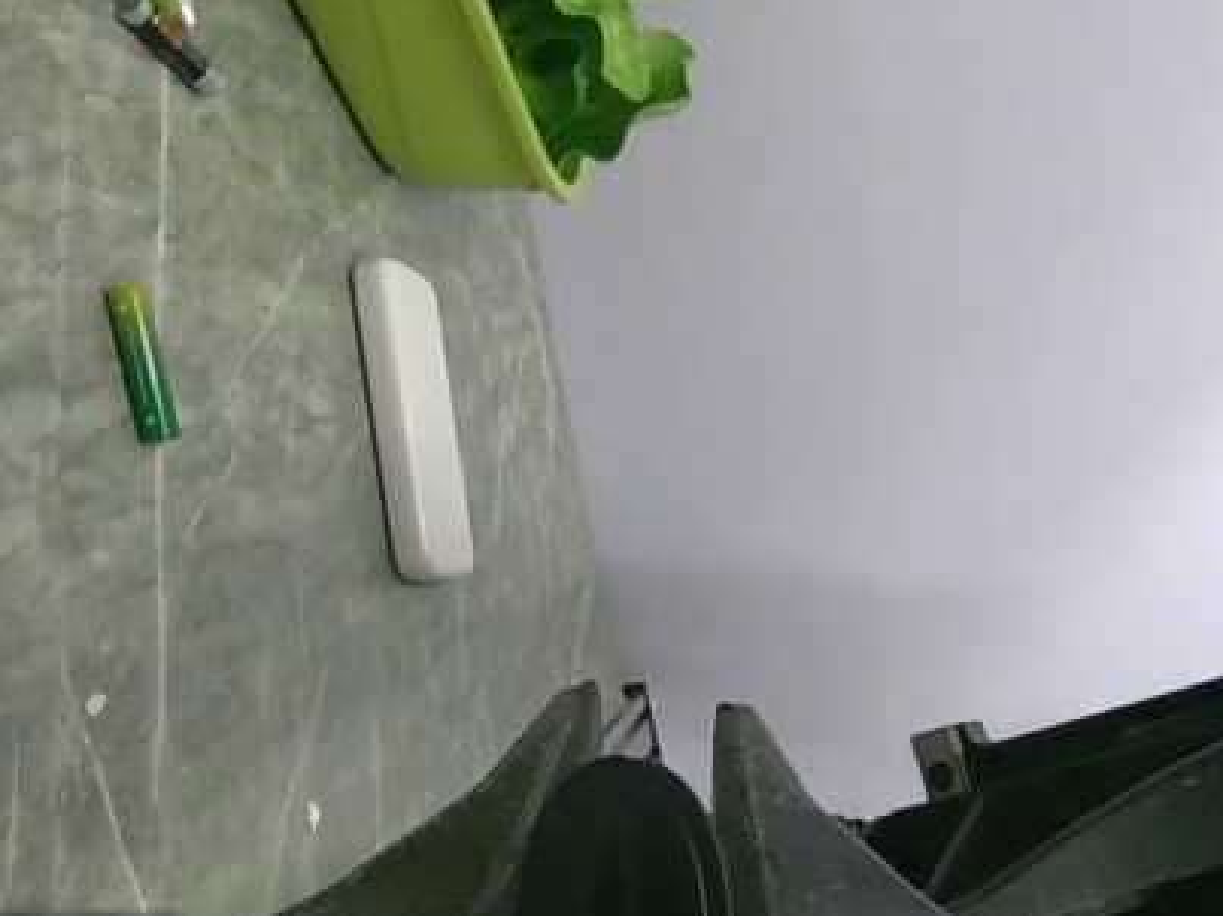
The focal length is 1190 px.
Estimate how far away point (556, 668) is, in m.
0.67
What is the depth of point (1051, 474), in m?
0.79
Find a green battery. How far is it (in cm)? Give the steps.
Position in the image: (132, 316)
Endpoints: (124, 287), (160, 440)
Size in pixels = √((160 - 124)² + (440 - 287)²) = 157 px
Physical size ≈ 4.3 cm
Depth = focal length · physical size / size in pixels = 1190 · 4.3 / 157 = 32.6 cm
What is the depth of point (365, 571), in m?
0.46
